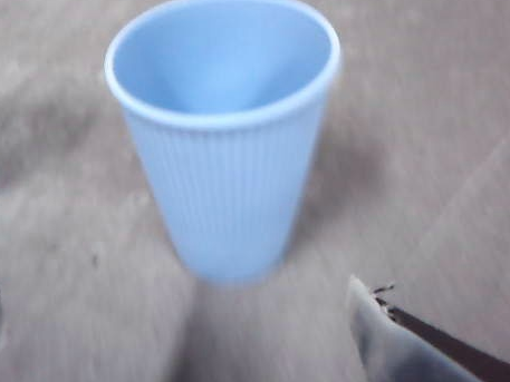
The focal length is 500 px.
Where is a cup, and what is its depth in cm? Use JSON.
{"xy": [220, 75], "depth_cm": 22.4}
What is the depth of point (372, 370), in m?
0.121
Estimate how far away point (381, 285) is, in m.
0.229
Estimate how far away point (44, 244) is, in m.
0.266
